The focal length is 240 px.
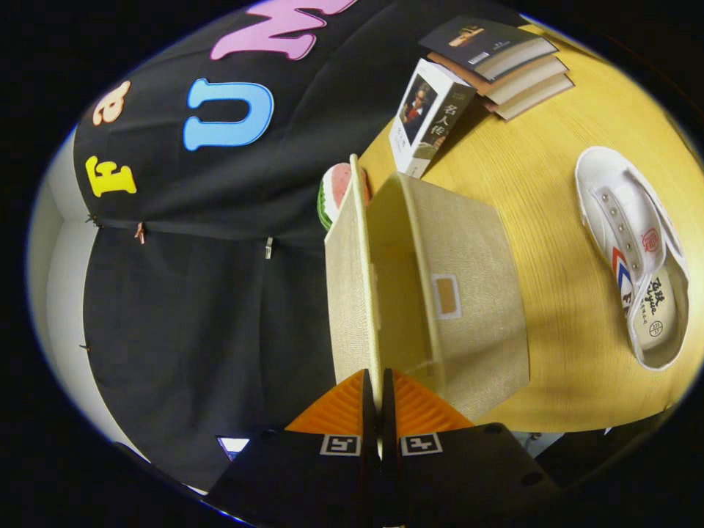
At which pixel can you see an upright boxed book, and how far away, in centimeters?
[429, 117], 29.9 centimeters

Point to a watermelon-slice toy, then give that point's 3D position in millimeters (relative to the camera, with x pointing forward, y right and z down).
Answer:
(337, 192), at (565, -38, -200)

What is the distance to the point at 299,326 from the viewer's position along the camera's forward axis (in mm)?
1073

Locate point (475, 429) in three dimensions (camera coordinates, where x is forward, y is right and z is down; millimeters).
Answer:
(59, 43, 70)

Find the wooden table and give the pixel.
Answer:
(550, 220)

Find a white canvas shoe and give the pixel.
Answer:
(634, 253)

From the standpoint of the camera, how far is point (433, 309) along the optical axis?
16.6 cm

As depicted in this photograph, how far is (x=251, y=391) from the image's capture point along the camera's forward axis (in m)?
0.873

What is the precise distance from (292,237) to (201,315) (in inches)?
24.91

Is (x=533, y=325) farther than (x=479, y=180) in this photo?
No

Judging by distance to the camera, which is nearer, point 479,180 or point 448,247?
point 448,247

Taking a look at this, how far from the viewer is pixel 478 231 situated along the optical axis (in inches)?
9.37

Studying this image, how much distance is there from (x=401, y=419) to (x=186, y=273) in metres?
1.230

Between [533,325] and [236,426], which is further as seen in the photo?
[236,426]

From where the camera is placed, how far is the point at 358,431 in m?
0.074

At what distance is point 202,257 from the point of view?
1.037 metres

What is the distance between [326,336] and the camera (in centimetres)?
108.2

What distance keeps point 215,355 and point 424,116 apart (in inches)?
47.12

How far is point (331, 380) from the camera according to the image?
99.8cm

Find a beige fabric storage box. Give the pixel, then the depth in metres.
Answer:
(469, 293), 0.194 metres

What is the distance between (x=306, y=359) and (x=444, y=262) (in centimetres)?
101.1

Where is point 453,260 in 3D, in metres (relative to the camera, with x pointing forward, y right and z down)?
(0.196, 0.088, -0.004)
